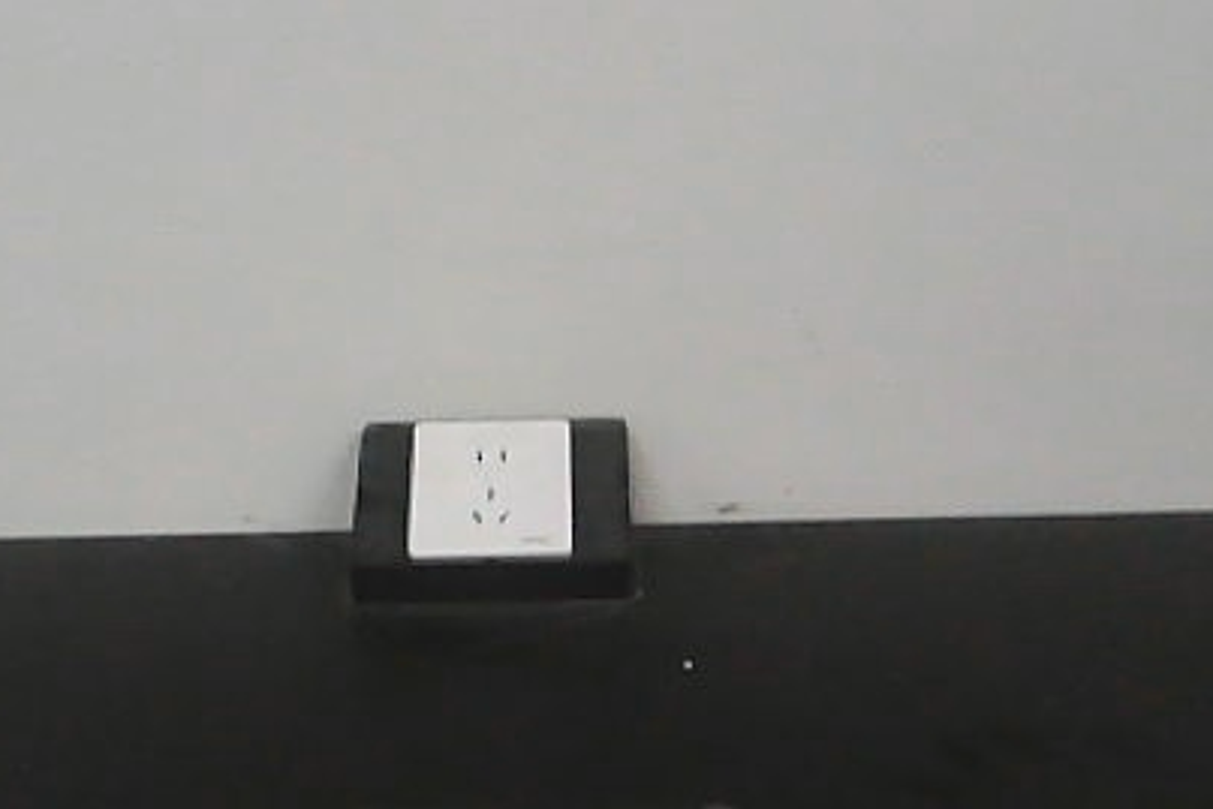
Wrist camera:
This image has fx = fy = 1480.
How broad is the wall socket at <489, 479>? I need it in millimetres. 84
